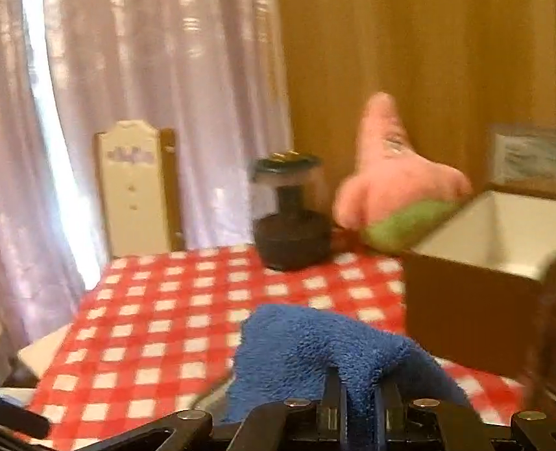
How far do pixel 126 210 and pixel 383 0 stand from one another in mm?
879

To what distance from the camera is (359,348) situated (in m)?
0.114

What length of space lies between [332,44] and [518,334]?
20.91 inches

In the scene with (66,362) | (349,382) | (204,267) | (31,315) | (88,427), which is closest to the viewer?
(349,382)

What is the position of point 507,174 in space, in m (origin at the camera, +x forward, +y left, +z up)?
(0.689, -0.350, 0.084)

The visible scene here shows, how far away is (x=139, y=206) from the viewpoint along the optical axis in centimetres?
123.9

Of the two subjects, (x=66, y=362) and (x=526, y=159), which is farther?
(x=526, y=159)

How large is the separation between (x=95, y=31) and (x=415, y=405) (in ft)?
5.477

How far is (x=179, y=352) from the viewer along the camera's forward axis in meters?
0.557

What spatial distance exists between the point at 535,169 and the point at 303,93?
38.2cm

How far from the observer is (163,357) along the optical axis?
0.555 meters

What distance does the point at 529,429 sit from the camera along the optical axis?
0.073 m

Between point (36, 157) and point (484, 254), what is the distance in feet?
4.952

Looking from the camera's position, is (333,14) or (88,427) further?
(333,14)

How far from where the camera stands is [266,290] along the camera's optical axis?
67.5cm

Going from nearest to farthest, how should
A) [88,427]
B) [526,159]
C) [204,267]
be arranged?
[88,427] < [526,159] < [204,267]

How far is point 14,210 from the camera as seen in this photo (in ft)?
5.409

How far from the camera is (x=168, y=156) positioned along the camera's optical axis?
1.129 m

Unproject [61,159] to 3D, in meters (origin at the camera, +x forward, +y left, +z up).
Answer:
(1.590, 0.772, 0.242)

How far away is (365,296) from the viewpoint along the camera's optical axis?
613mm

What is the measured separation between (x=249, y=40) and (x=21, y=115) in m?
0.834

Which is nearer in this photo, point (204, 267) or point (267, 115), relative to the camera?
point (204, 267)

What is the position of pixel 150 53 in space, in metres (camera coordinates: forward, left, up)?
(1.503, 0.433, 0.568)
